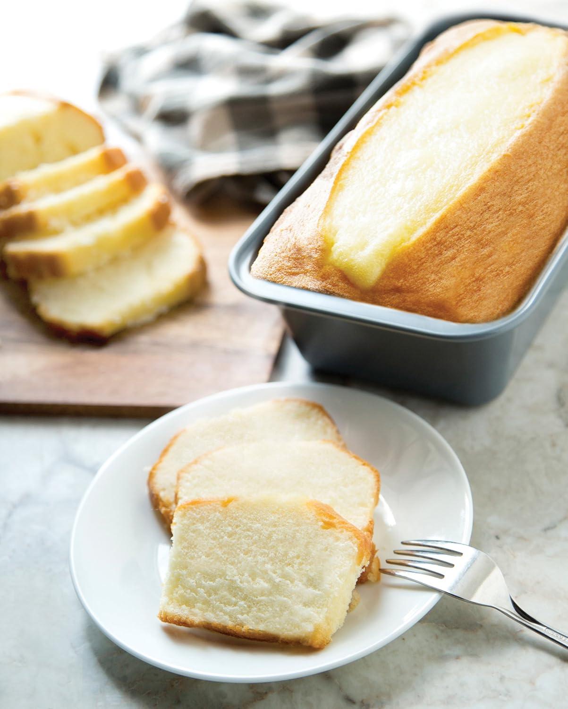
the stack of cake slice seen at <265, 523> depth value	57 cm.
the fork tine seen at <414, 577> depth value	57 cm.
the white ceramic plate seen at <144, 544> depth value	62 cm.
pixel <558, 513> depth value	62 cm.
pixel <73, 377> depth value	75 cm.
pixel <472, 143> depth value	64 cm.
